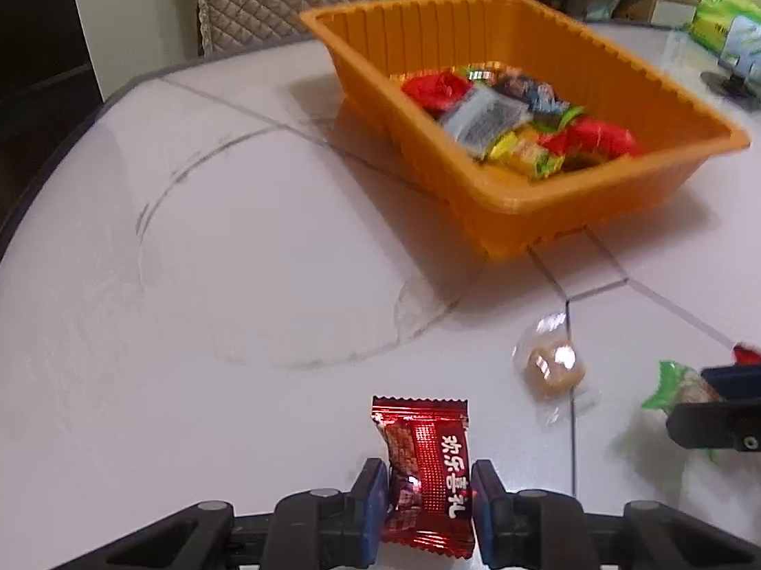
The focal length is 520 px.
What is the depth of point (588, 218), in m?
0.28
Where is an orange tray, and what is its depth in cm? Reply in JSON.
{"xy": [581, 213], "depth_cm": 27.4}
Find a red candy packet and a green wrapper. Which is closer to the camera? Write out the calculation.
Red candy packet: at (427, 461), depth ≈ 16.0 cm
Green wrapper: at (671, 384), depth ≈ 19.6 cm
Depths: 16.0 < 19.6
Closer to the camera: red candy packet
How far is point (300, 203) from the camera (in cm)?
29.5
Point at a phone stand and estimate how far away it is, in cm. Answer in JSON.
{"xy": [743, 59], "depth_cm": 42.6}
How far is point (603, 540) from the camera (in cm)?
9.3
